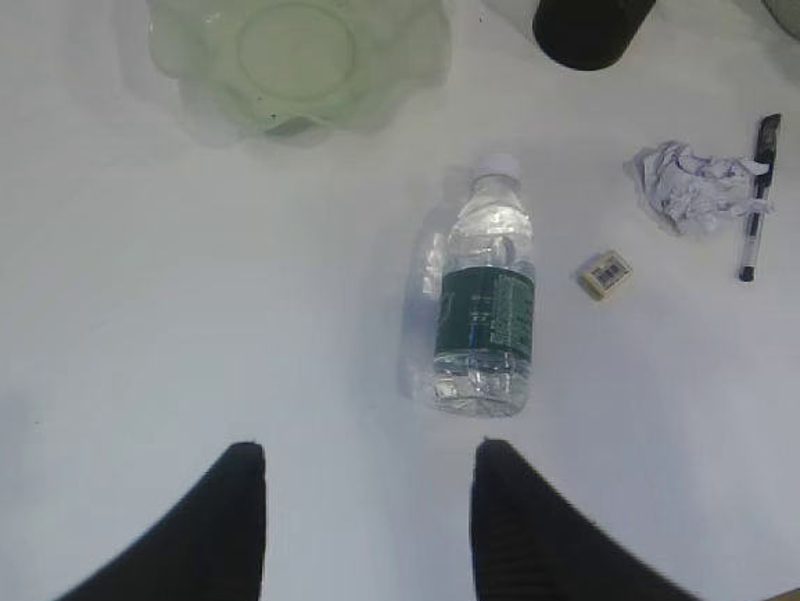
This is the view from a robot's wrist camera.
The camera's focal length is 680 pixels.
> Is the statement 'the yellow eraser is to the left of the gripper, as the camera sees it' false or true?
False.
> After turning this image 90 degrees to the right, is the yellow eraser in the top or bottom half?
Bottom.
